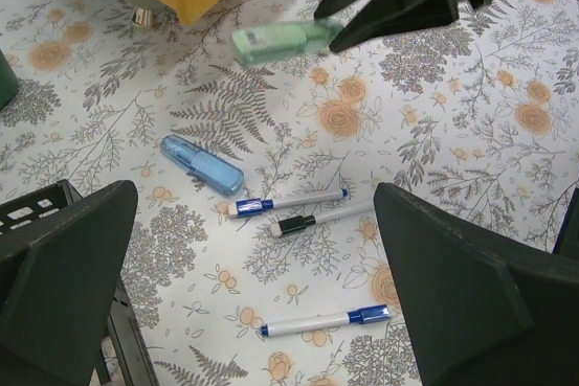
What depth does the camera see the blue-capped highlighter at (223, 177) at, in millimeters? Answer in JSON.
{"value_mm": 370}
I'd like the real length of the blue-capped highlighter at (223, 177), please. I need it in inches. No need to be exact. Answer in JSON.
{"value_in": 3}
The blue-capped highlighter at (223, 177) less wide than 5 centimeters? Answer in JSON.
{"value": true}
